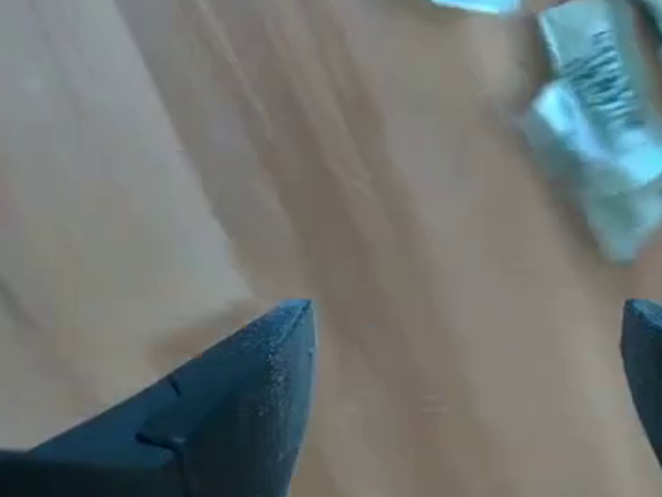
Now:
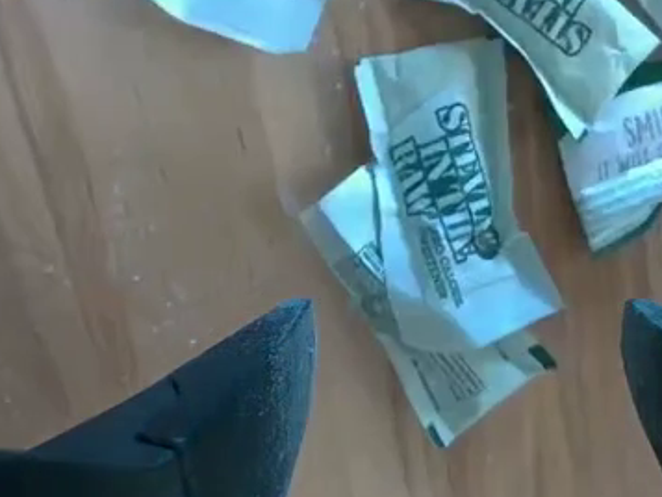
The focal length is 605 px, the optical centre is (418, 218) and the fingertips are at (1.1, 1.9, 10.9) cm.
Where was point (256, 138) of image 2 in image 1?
[481, 76]
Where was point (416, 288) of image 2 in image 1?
[601, 152]
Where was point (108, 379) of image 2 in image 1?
[409, 254]
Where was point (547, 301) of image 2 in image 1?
out of view
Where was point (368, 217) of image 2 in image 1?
[564, 112]
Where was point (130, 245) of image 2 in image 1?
[408, 161]
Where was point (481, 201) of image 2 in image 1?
[628, 91]
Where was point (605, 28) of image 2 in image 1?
out of view
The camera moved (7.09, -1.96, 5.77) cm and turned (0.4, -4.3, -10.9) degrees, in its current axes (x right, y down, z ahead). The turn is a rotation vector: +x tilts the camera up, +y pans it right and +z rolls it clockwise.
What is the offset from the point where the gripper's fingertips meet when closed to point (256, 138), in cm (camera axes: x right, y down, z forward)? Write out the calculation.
In image 1: (481, 76)
Lens distortion: small
Corrected for the turn = (481, 76) rotated by (-0.4, 4.3, 10.9) degrees = (553, 98)
Parallax in x = 553 − 256 = 297 px
Pixels from centre = 553 − 418 = 135 px
Depth = (focal length × move right − pixels from centre × move ahead) ÷ parallax = (605 × 7.09 − 135 × 5.77) ÷ 297 = (4289.45 − 778.95) ÷ 297 = 3510.5 ÷ 297 = 11.8 cm
Right of the camera = (x − centre x) × depth ÷ focal length = (256 − 418) × 11.8 ÷ 605 = -3.2 cm
Down from the camera = (y − centre y) × depth ÷ focal length = (138 − 218) × 11.8 ÷ 605 = -1.6 cm
Offset = (right, down, depth) − fingertips = (-3.2, -1.6, 11.8) − (1.1, 1.9, 10.9) = (-4.3, -3.5, 0.9) cm
Between the fingers? no
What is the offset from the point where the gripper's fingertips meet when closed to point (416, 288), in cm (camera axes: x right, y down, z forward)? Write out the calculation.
In image 1: (601, 152)
Lens distortion: small
Corrected for the turn = (601, 152) rotated by (-0.4, 4.3, 10.9) degrees = (661, 196)
Parallax in x = 661 − 416 = 245 px
Pixels from centre = 661 − 418 = 243 px
Depth = (focal length × move right − pixels from centre × move ahead) ÷ parallax = (605 × 7.09 − 243 × 5.77) ÷ 245 = (4289.45 − 1402.11) ÷ 245 = 2887.34 ÷ 245 = 11.8 cm
Right of the camera = (x − centre x) × depth ÷ focal length = (416 − 418) × 11.8 ÷ 605 = 0.0 cm
Down from the camera = (y − centre y) × depth ÷ focal length = (288 − 218) × 11.8 ÷ 605 = 1.4 cm
Offset = (right, down, depth) − fingertips = (0.0, 1.4, 11.8) − (1.1, 1.9, 10.9) = (-1.1, -0.5, 0.9) cm
Between the fingers? maybe
